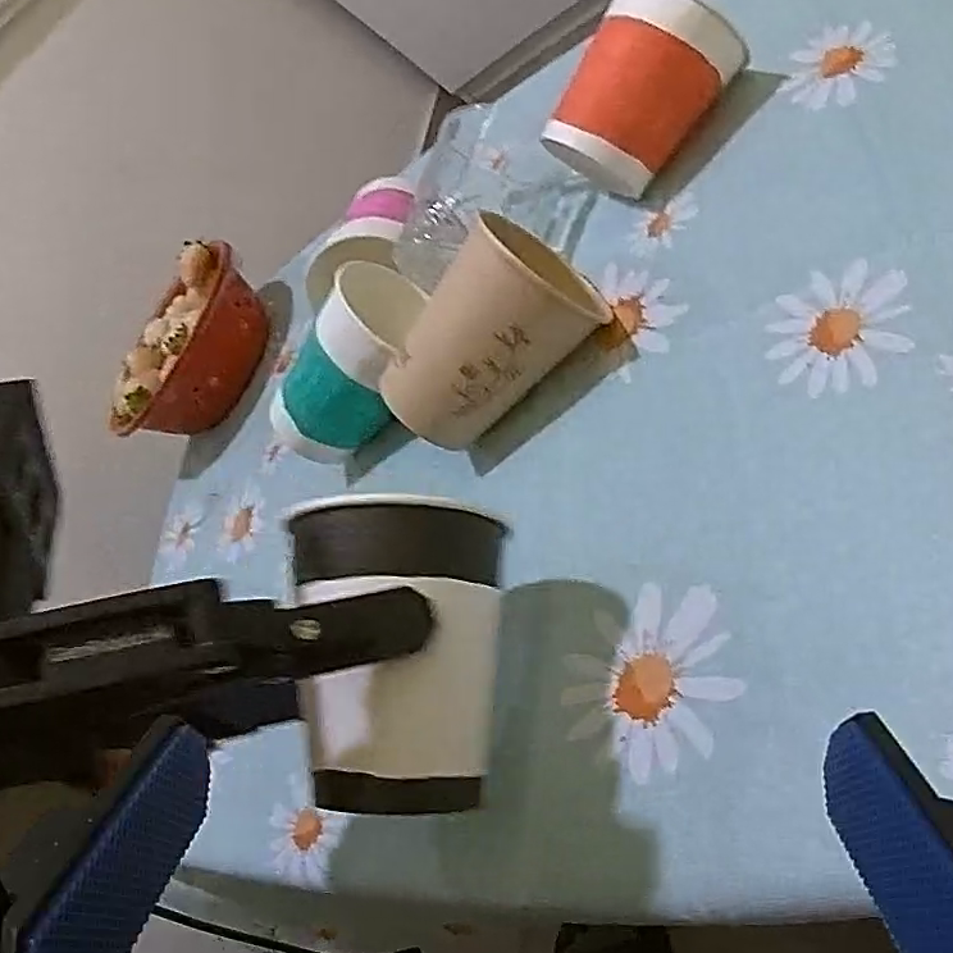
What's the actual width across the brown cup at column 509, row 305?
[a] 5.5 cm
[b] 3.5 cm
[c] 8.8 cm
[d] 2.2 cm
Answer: [a] 5.5 cm
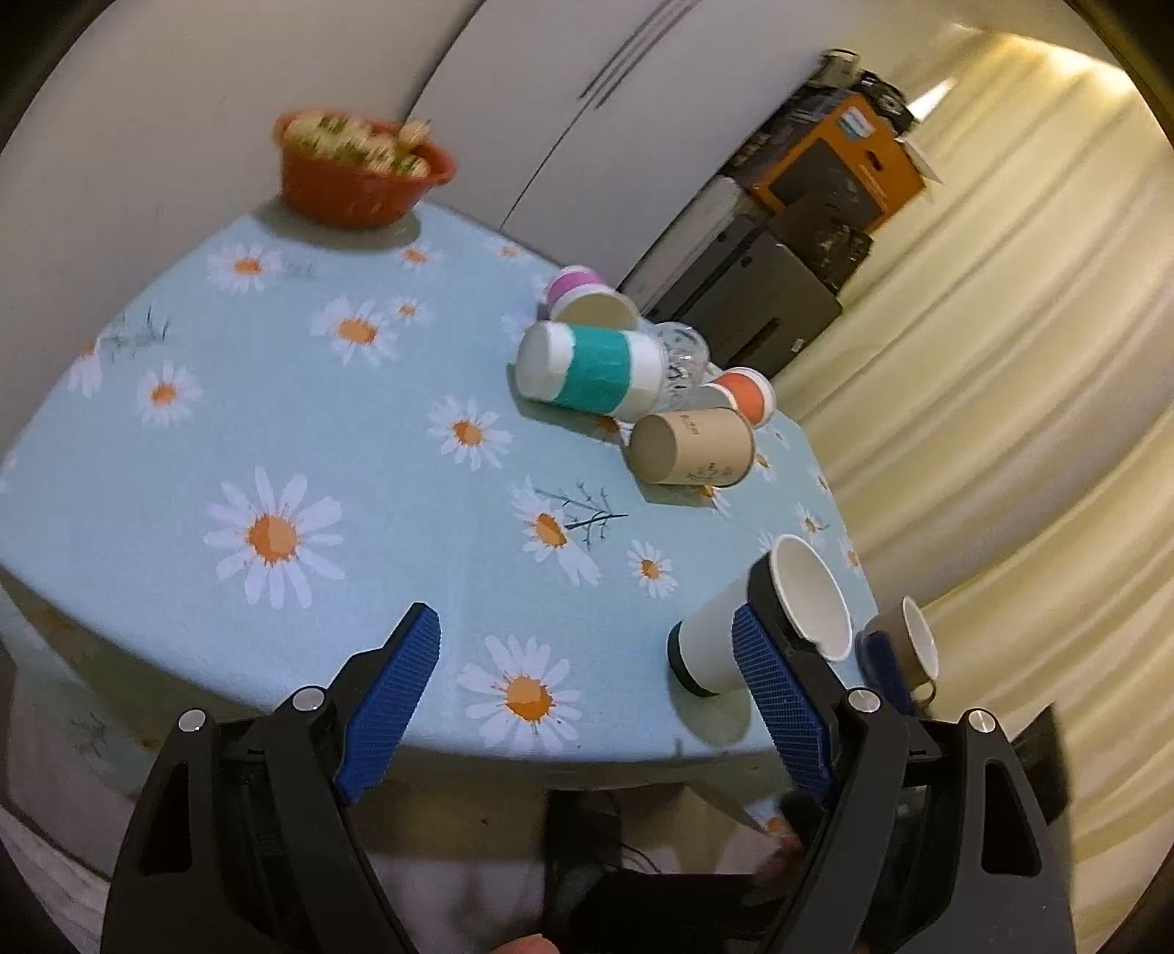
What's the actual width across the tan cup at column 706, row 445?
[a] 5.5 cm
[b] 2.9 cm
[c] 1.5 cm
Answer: [a] 5.5 cm
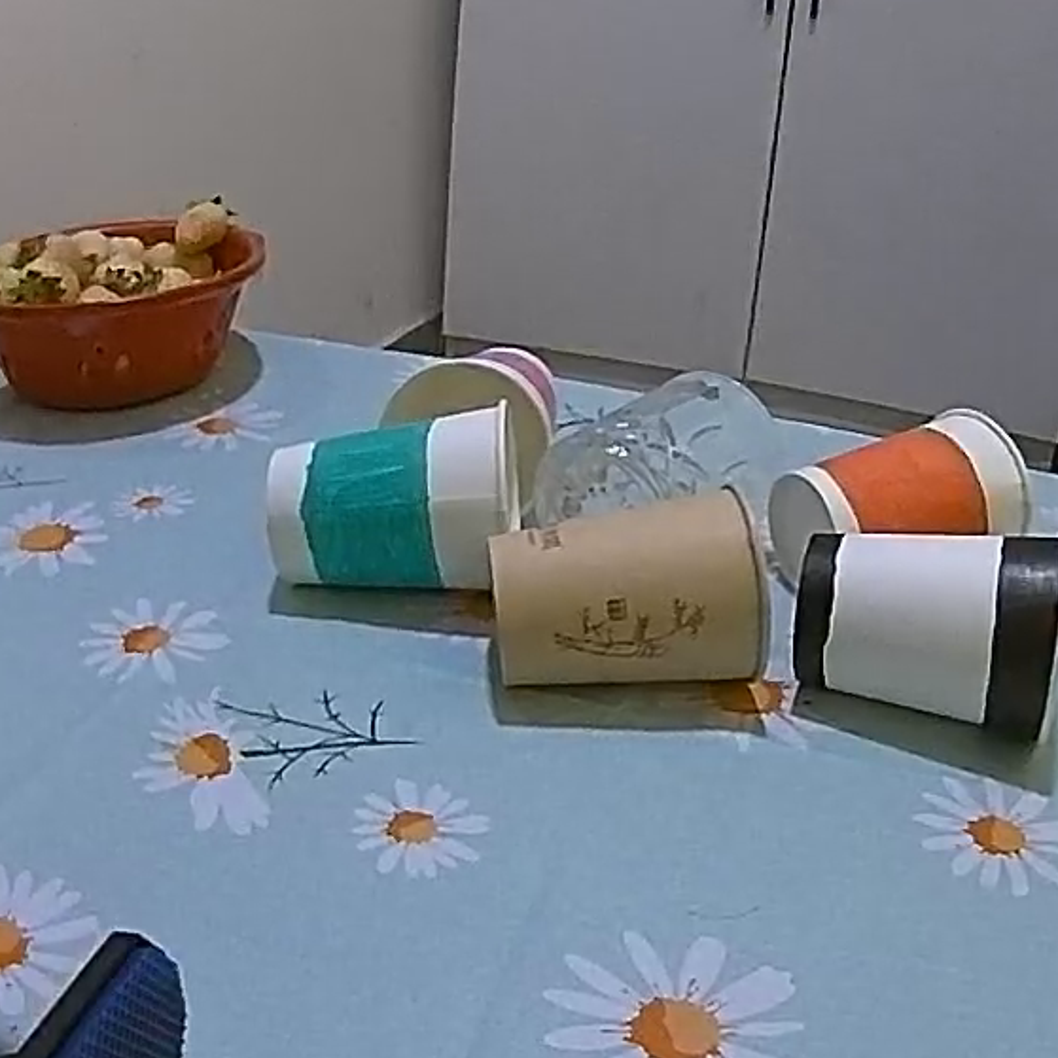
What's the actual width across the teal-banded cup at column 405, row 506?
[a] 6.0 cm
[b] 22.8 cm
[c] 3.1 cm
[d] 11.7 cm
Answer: [a] 6.0 cm
